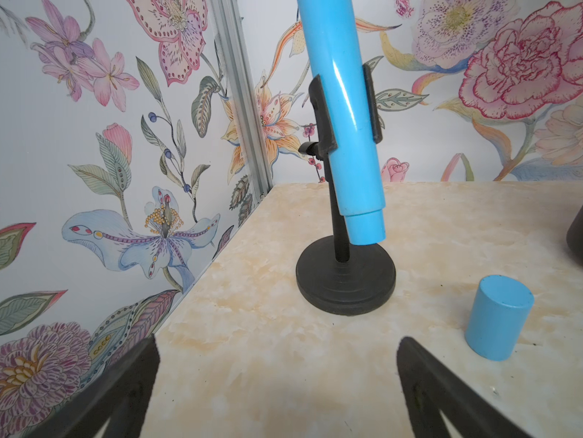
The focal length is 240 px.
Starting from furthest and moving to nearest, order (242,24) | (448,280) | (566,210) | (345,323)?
1. (242,24)
2. (566,210)
3. (448,280)
4. (345,323)

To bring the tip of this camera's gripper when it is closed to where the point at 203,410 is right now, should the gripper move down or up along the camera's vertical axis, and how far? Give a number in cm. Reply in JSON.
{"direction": "down", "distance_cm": 9.7}

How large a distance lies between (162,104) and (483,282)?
402mm

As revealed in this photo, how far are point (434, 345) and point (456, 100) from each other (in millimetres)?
355

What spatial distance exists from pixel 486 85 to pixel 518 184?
14.9 centimetres

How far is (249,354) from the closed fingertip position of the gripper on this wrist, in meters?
0.158

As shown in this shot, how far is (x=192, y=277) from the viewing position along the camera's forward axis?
39.9cm

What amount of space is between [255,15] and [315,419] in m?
0.536

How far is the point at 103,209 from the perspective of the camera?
0.269 meters

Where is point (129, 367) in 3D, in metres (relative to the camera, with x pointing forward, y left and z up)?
(0.077, 0.052, -0.044)

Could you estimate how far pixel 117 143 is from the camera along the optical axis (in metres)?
0.279

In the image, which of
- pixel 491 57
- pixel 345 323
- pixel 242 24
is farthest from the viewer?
pixel 242 24

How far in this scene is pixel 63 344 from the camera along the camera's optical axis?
0.791 feet

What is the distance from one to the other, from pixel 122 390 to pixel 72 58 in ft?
1.007

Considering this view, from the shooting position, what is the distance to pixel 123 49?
0.276 metres

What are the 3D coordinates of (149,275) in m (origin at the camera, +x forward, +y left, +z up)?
(0.330, 0.197, -0.073)

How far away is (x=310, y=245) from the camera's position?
0.321 meters

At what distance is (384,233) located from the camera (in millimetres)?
172

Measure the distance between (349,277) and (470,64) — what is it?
350 mm

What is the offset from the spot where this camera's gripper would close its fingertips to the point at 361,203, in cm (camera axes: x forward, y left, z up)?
(6.8, -5.1, 5.8)

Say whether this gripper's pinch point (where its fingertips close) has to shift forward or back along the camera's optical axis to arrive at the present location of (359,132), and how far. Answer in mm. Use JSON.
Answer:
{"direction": "forward", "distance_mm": 60}

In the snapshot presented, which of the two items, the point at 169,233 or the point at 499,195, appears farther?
the point at 499,195

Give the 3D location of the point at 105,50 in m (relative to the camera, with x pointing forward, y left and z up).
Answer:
(0.258, 0.209, 0.176)

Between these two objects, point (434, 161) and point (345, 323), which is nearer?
point (345, 323)

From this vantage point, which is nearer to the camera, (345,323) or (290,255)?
(345,323)

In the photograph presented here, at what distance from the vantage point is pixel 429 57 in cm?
37.8

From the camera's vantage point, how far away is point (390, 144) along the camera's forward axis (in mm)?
456
